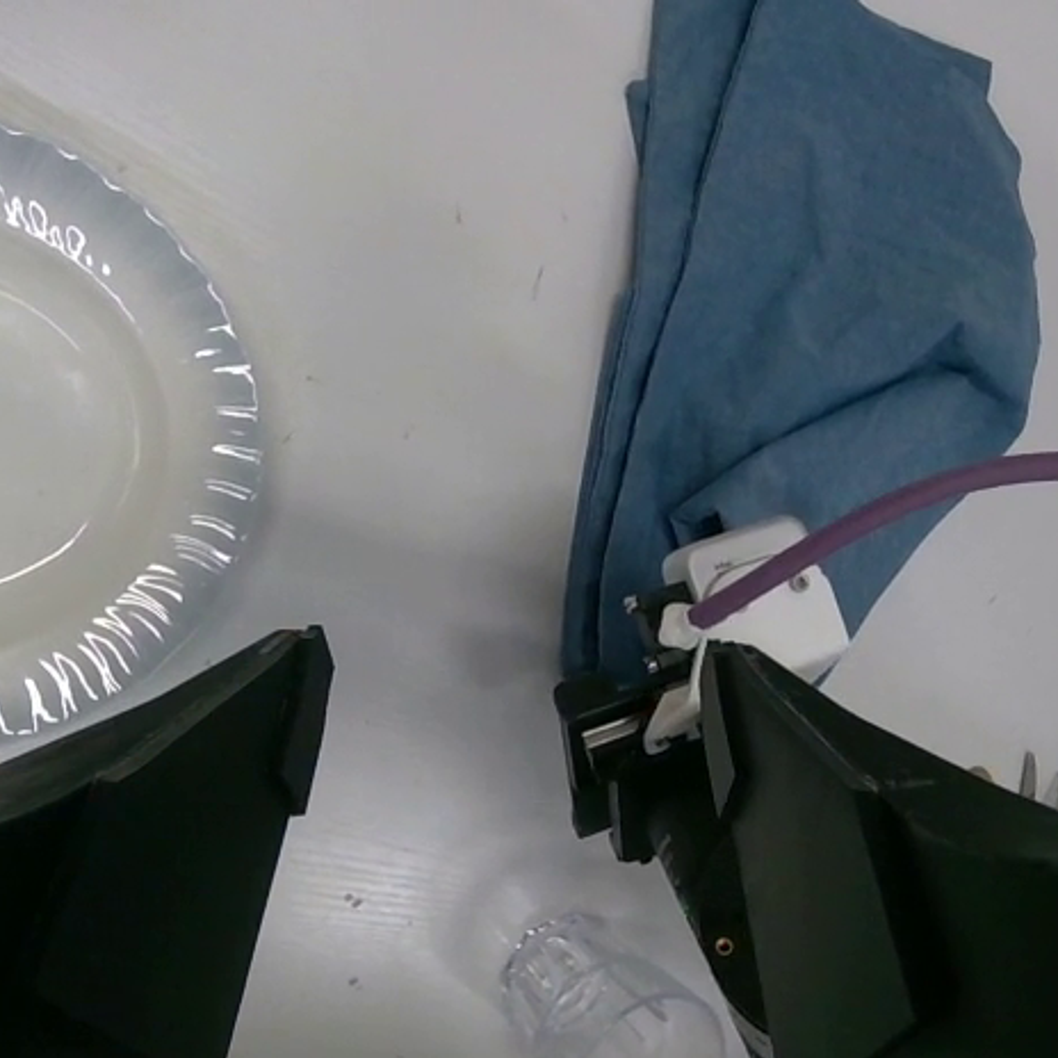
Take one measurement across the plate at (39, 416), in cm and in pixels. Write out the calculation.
True size ≈ 21.0 cm
Edge pixels: (38, 140), (38, 730)
Apparent size = 730 - 140 = 590 px
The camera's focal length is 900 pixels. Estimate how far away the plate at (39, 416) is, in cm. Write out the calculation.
Depth = focal length * true size / apparent size = 900 * 21.0 / 590 = 32.0 cm
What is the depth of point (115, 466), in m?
0.339
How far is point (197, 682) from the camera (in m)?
0.119
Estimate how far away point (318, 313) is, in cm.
36.7
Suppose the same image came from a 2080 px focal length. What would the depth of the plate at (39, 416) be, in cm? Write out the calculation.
Depth = focal length * true size / apparent size = 2080 * 21.0 / 590 = 74.0 cm
